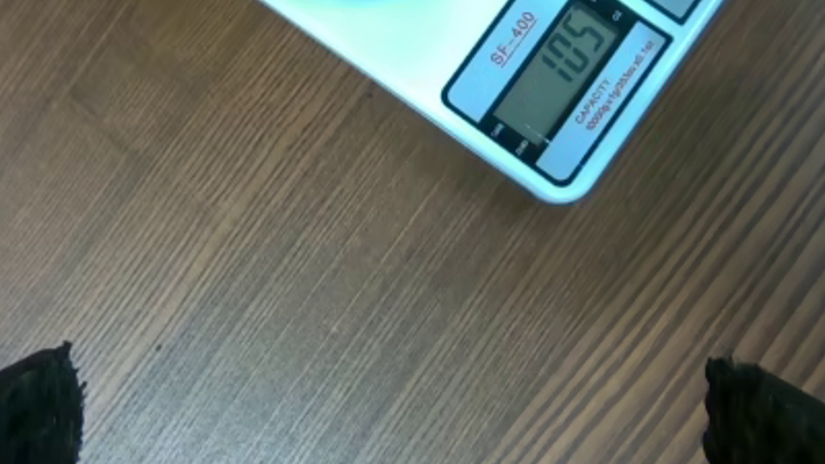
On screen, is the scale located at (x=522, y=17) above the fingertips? Yes.
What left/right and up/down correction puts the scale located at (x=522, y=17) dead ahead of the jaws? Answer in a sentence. The move is 0.041 m to the right and 0.011 m up.
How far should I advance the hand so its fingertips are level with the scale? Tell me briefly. About 0.166 m, forward only.
